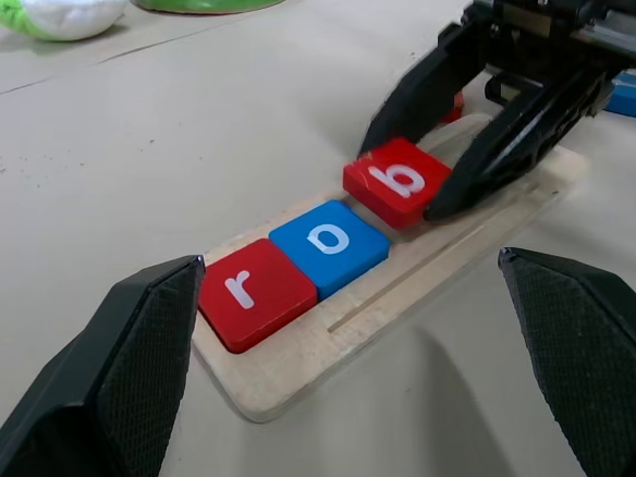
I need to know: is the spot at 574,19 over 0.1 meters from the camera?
yes
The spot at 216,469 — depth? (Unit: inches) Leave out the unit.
3.8
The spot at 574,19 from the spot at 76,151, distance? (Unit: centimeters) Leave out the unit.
20.6
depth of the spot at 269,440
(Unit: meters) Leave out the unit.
0.103
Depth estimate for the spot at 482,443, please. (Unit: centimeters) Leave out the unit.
10.3
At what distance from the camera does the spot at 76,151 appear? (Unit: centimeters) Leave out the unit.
19.7
